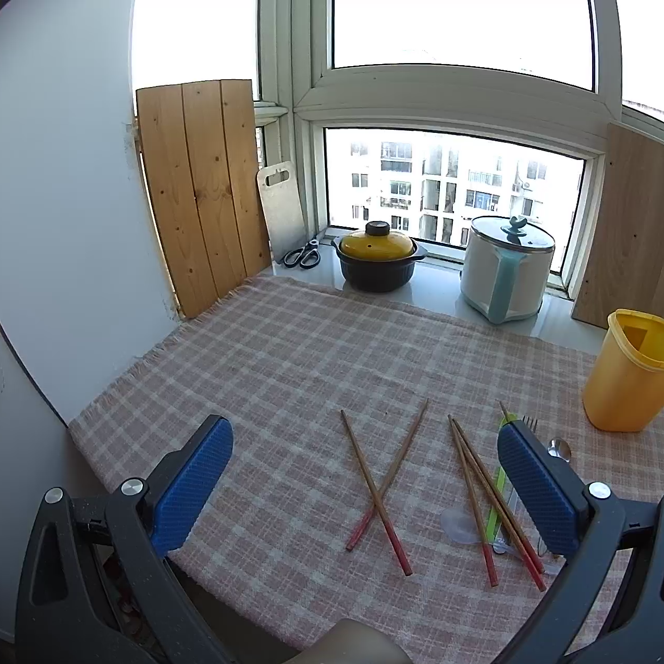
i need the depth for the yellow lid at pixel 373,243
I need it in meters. roughly 0.597m
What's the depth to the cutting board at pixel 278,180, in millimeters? roughly 693mm
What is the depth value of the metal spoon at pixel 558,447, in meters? roughly 0.334m
